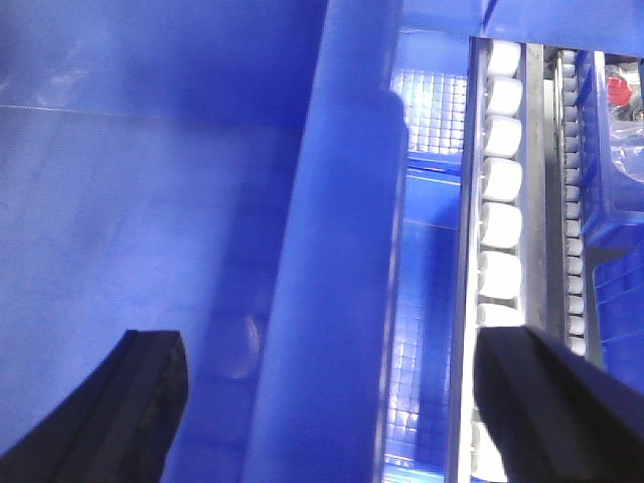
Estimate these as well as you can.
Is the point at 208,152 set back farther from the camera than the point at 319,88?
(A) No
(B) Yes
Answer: (B) Yes
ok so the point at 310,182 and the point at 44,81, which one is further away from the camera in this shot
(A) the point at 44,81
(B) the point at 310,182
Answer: (A) the point at 44,81
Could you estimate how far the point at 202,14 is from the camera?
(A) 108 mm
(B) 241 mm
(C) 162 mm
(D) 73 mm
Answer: (B) 241 mm
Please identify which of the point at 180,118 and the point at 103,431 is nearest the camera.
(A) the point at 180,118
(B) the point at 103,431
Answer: (B) the point at 103,431
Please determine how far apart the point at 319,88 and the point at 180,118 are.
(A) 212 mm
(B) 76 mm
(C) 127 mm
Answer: (A) 212 mm
